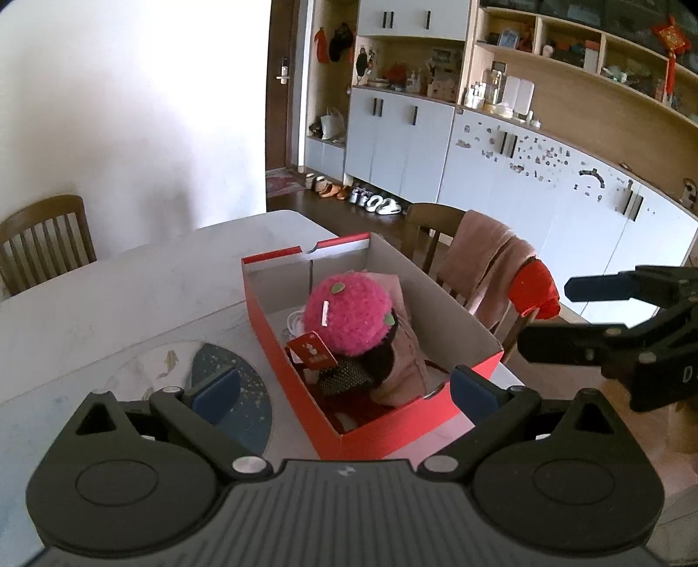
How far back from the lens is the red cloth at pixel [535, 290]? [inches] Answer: 24.8 inches from the camera.
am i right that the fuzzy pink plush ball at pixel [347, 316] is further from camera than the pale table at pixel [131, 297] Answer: nope
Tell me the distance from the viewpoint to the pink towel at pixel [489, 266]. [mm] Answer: About 757 millimeters.
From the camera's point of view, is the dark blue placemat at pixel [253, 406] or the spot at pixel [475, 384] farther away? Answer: Looks like the dark blue placemat at pixel [253, 406].
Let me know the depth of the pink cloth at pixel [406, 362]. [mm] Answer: 362 millimeters, roughly.
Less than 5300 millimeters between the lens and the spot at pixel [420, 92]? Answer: yep
